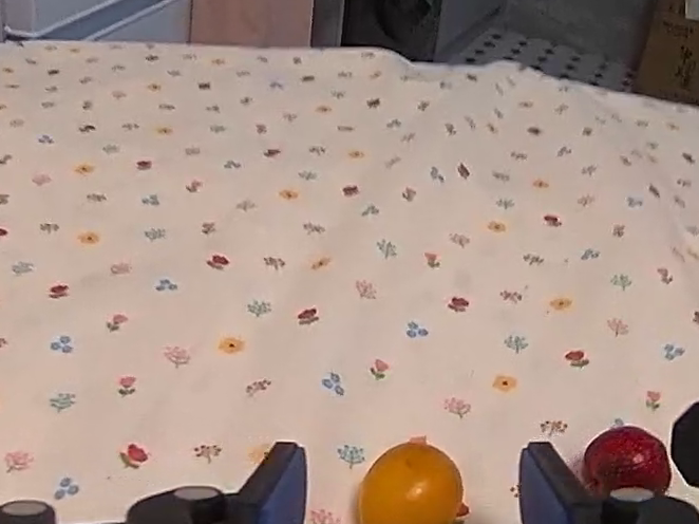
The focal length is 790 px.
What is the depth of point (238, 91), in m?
0.386
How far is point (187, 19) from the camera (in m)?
1.078
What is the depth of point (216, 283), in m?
0.260
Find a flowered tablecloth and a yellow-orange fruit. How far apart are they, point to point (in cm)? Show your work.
Flowered tablecloth: at (320, 221), depth ≈ 30.0 cm
Yellow-orange fruit: at (411, 494), depth ≈ 18.3 cm
Difference in the image plane ≈ 8.1 cm
Depth difference = 30.0 − 18.3 = 11.7 cm
Straight-line distance = √(difference in the image plane² + depth difference²) = √(8.1² + 11.7²) = 14.2 cm
